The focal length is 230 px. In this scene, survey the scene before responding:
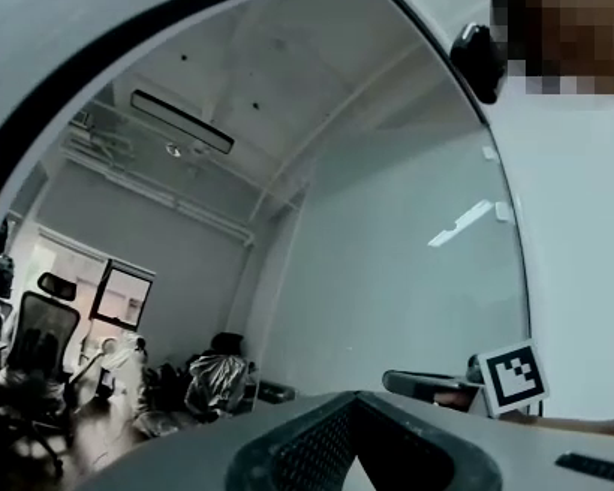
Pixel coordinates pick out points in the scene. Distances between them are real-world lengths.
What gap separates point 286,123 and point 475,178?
243.9cm

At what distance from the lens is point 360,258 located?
41.81 inches

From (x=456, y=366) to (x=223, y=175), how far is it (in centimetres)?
406.6

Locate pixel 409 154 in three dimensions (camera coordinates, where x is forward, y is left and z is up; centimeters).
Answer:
(117.8, -55.6, 53.0)

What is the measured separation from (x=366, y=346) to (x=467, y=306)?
41.3 cm

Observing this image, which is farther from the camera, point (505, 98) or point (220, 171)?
point (220, 171)

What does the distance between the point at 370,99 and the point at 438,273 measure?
2.071 metres

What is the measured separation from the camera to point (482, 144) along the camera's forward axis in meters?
0.844

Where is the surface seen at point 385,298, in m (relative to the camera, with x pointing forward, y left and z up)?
(0.846, -0.312, -0.209)

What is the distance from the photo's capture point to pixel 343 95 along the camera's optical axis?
2193 mm

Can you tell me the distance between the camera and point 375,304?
869 mm

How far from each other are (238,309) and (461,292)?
129.83 inches

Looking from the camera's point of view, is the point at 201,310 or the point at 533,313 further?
the point at 201,310

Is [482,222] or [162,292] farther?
[162,292]

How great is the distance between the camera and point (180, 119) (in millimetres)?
2076

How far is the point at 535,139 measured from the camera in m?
0.880

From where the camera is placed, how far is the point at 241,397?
1531 mm

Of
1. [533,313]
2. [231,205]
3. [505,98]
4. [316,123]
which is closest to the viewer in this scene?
[533,313]

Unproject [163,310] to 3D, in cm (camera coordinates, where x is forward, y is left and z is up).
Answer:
(304.4, 212.4, -87.3)

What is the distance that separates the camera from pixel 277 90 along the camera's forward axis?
7.776ft

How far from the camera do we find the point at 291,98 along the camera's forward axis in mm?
2409

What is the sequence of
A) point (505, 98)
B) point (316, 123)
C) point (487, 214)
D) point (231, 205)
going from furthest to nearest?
point (231, 205) → point (316, 123) → point (505, 98) → point (487, 214)

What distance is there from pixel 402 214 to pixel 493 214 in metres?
0.407
